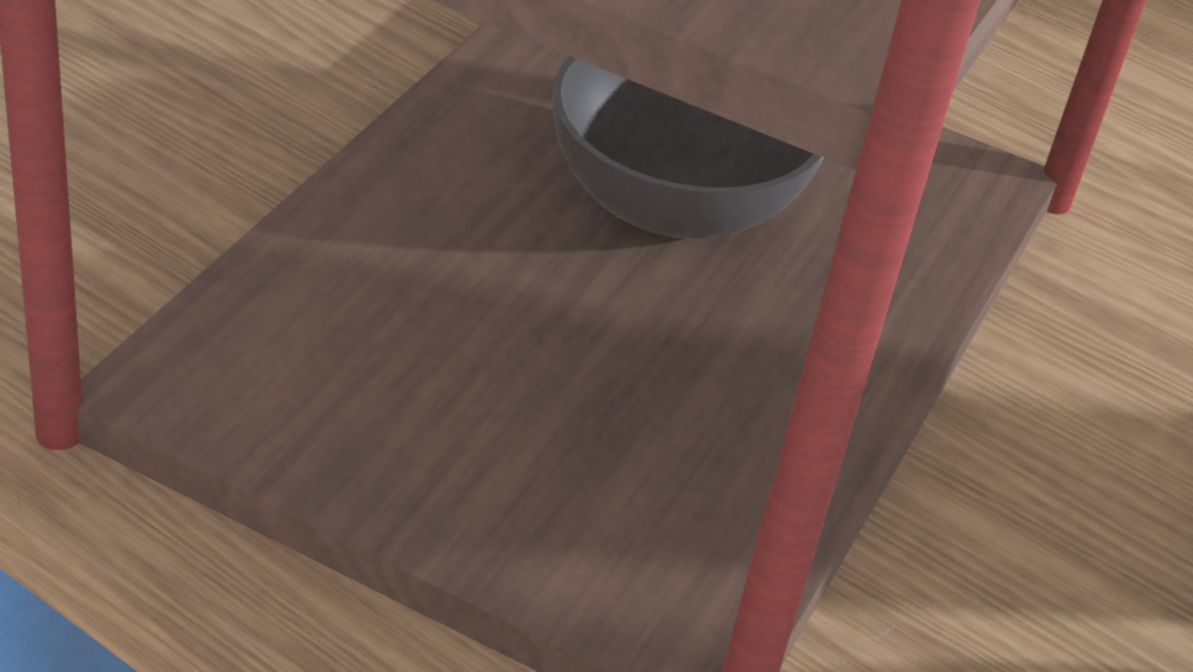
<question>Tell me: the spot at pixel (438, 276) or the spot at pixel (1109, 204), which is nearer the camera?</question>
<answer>spot at pixel (438, 276)</answer>
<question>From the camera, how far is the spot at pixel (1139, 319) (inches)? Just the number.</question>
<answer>30.7</answer>
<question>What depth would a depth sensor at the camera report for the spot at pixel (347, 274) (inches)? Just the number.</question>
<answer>28.2</answer>
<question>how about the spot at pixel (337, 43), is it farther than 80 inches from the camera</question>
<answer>No.</answer>
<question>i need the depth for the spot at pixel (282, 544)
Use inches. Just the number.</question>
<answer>25.1</answer>
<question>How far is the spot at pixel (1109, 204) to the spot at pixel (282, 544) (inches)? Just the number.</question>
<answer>15.6</answer>
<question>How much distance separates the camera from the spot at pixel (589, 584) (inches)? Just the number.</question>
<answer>24.4</answer>
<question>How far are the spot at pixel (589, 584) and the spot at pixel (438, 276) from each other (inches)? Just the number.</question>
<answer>6.0</answer>
